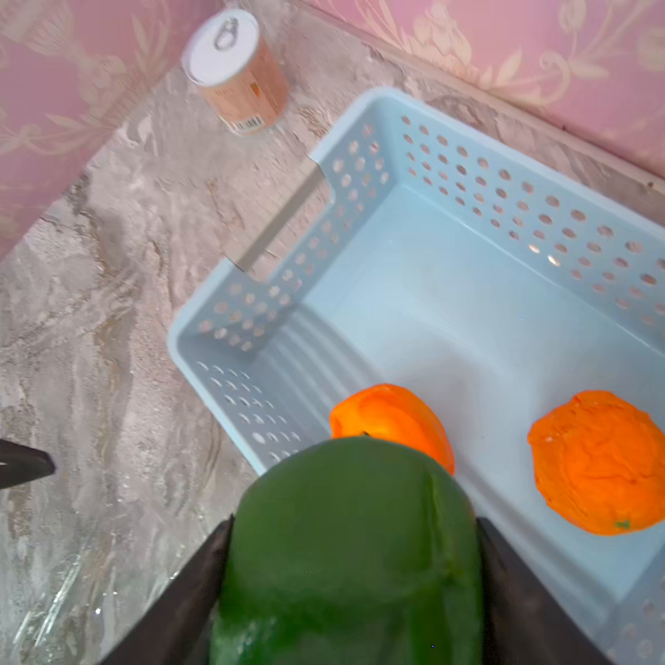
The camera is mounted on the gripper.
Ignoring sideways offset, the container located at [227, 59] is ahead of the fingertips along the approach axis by 33.2 centimeters.
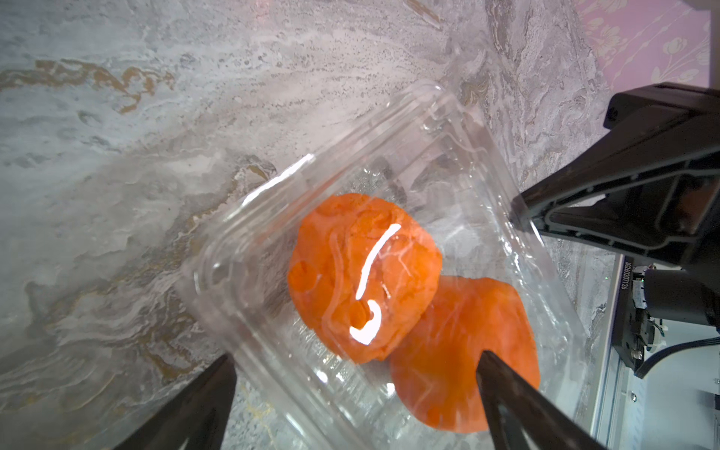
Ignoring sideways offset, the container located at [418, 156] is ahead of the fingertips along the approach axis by 13.1 centimeters.
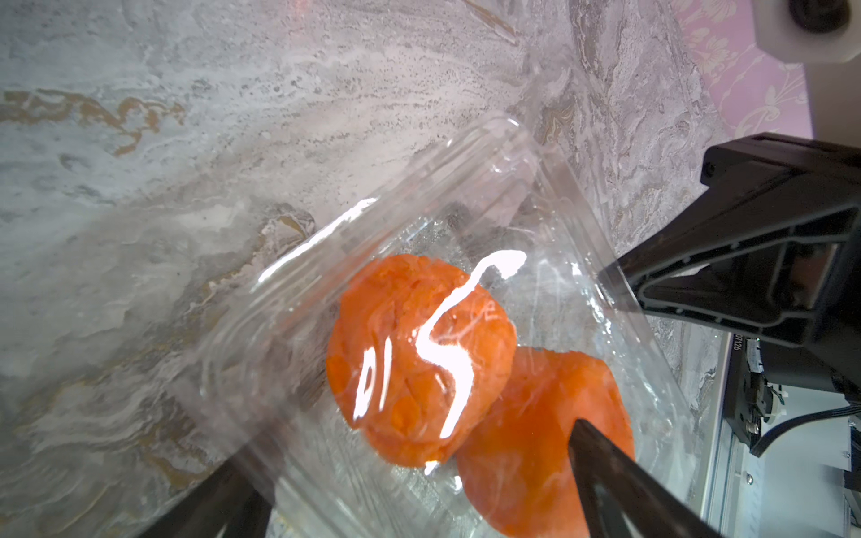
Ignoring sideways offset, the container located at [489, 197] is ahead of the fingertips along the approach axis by 12.5 centimeters.
